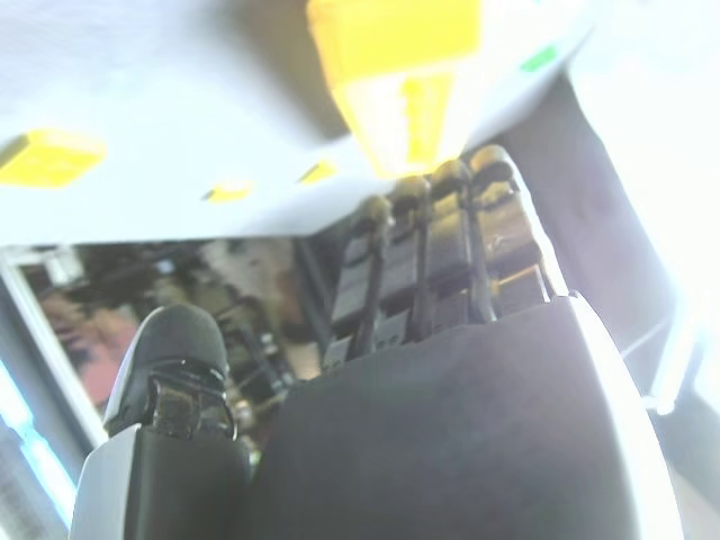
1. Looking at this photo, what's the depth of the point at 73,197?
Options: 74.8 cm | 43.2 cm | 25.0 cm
25.0 cm
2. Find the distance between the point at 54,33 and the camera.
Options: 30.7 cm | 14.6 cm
14.6 cm
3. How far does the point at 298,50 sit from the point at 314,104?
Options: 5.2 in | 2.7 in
2.7 in
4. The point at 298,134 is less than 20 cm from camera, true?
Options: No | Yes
No
